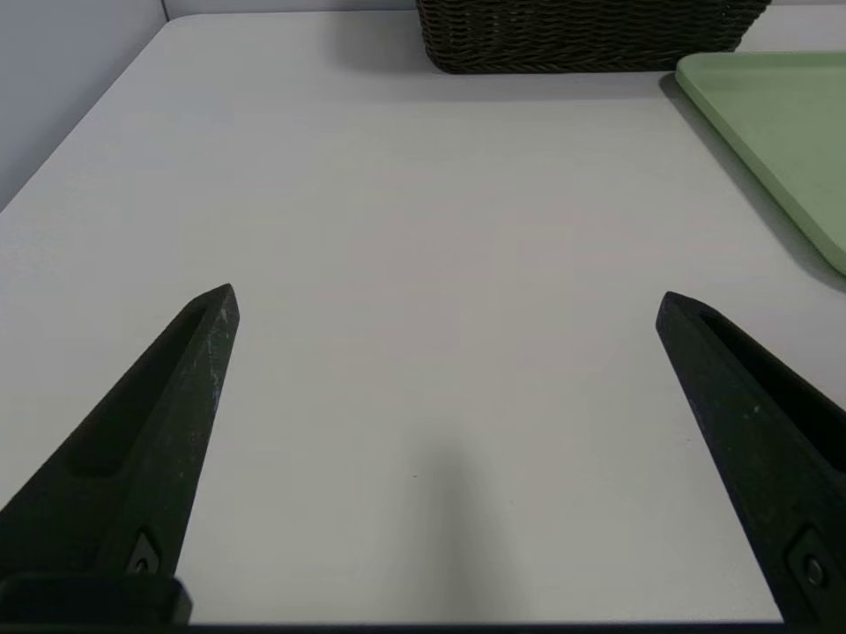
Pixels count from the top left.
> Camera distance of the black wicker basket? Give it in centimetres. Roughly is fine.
41cm
